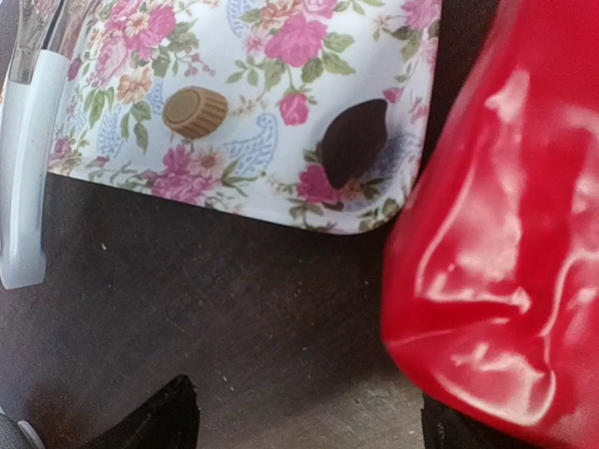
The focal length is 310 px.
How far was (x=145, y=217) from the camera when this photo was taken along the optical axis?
0.137 m

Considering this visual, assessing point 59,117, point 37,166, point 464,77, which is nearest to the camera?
point 464,77

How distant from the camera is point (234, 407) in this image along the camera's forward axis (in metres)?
0.133

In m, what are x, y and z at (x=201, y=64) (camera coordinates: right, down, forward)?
(-0.047, -0.075, 0.121)

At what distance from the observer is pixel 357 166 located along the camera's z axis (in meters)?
0.098

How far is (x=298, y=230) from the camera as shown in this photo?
0.120 meters

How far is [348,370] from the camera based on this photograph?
0.119m

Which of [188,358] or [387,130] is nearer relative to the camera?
[387,130]

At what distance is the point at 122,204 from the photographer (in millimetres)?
140

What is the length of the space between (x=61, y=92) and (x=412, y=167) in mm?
181

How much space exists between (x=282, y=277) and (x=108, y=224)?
0.100m

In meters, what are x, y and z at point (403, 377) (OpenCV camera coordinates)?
(0.039, 0.058, 0.114)

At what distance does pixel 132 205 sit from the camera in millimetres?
138

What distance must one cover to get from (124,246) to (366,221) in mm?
120

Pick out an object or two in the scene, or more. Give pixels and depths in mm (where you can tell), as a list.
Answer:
- brown table (234, 309): 129 mm
- floral tray (253, 200): 109 mm
- red box (495, 234)

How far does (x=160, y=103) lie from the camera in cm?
12.7

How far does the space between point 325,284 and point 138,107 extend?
4.75 inches

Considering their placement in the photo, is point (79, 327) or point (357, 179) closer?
point (357, 179)
